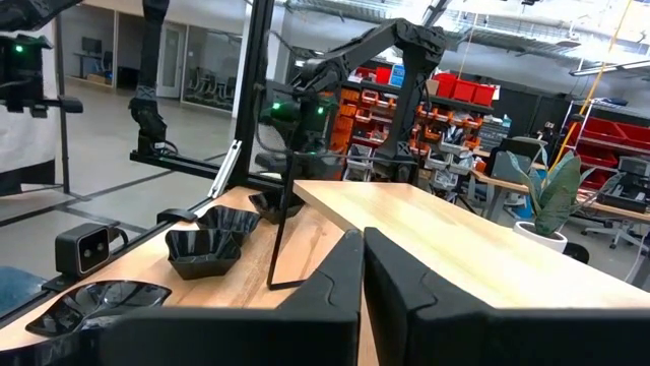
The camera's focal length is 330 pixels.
The tray at (205, 252) closer than 200 mm to the fingertips?
No.
